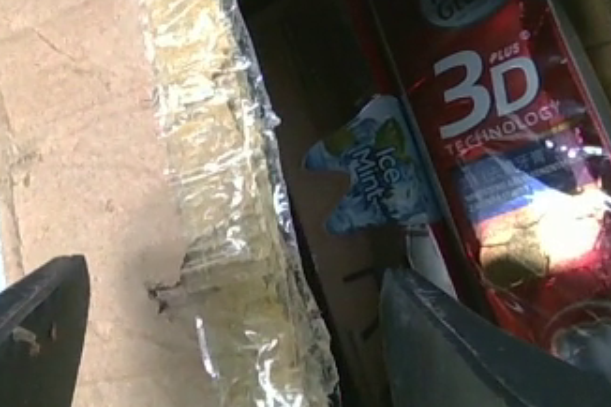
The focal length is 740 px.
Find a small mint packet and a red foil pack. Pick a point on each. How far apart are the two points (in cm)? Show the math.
Small mint packet: at (364, 165), depth: about 26.5 cm
Red foil pack: at (523, 175), depth: about 23.8 cm
Gap across the image: about 4.8 cm
Depth gap = 26.5 - 23.8 = 2.7 cm
Straight-line distance = sqrt(gap across the image^2 + depth gap^2) = sqrt(4.8^2 + 2.7^2) = 5.5 cm
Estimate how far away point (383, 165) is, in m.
0.262
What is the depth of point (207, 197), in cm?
15.0
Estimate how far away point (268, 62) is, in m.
0.281
